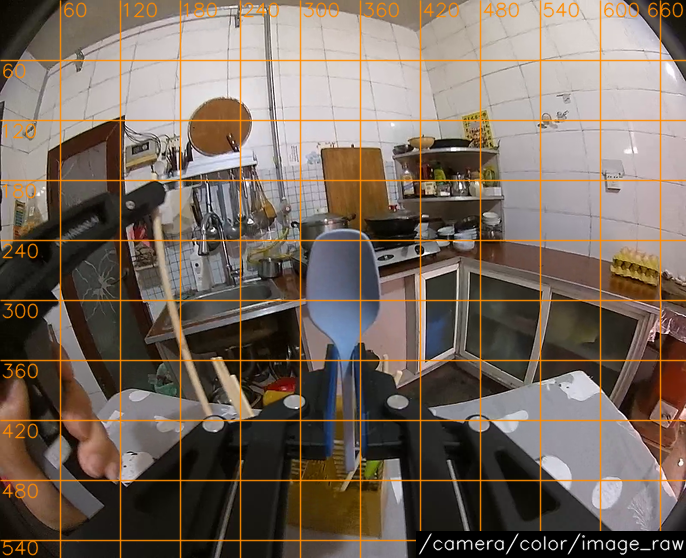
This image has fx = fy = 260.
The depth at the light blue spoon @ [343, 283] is 11cm.
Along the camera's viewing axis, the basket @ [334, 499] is 17cm out.
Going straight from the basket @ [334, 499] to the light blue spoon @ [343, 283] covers 20cm.
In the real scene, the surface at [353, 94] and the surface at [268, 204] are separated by 99cm, point to point.
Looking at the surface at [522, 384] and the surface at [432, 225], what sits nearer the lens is the surface at [522, 384].
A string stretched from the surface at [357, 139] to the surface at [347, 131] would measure 9cm.
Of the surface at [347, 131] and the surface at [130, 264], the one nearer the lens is the surface at [130, 264].
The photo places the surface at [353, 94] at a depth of 148cm.
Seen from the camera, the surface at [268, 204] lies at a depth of 136cm.
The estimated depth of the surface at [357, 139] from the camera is 157cm.
